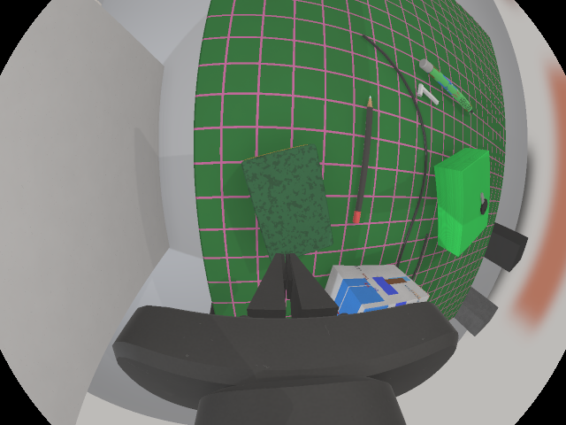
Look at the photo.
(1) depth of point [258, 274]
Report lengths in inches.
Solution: Its depth is about 8 in.
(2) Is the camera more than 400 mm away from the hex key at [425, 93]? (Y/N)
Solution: N.
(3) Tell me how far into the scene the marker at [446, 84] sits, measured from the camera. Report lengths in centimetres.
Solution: I'd estimate 15 cm.
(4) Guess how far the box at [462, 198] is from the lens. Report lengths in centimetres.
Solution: Depth: 16 cm.
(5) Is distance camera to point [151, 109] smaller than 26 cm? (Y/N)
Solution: N.
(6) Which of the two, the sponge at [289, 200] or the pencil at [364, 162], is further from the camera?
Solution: My answer is the pencil.
